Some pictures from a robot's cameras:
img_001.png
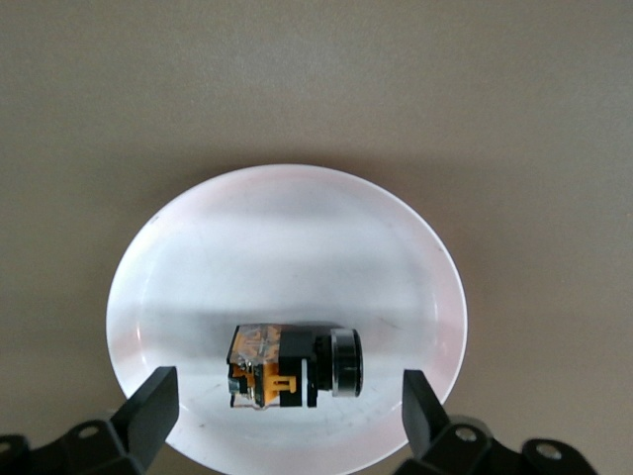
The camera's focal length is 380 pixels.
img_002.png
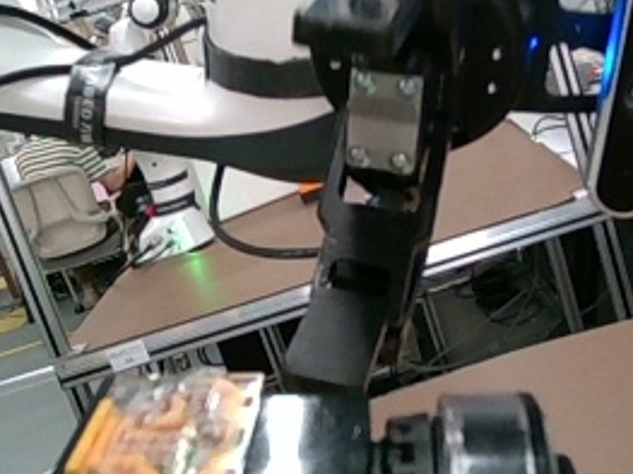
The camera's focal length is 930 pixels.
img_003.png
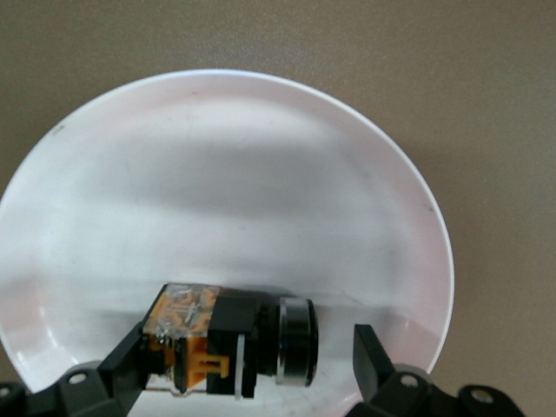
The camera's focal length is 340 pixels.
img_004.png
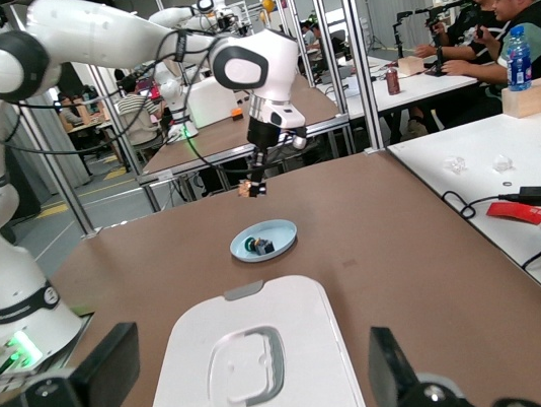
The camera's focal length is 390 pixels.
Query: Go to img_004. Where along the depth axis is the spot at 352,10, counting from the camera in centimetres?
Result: Roughly 129.7 centimetres
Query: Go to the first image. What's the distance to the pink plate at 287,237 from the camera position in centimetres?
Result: Roughly 19.9 centimetres
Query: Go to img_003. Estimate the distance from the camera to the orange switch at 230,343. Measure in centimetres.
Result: Roughly 12.2 centimetres
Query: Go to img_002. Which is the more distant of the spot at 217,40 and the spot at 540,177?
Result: The spot at 540,177
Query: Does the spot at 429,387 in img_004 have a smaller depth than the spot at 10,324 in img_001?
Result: Yes
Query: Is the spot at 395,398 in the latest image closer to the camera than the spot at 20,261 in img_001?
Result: Yes
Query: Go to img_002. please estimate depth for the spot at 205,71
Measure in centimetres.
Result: Roughly 43.6 centimetres
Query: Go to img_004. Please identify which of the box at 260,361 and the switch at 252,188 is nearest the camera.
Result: The box
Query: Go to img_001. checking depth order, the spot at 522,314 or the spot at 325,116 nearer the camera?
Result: The spot at 325,116
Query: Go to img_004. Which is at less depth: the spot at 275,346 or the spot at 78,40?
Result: The spot at 275,346
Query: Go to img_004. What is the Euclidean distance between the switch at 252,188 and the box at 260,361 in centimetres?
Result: Roughly 39.4 centimetres
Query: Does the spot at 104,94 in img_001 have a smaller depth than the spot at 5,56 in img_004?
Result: Yes
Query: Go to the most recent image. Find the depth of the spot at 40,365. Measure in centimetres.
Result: Roughly 86.8 centimetres
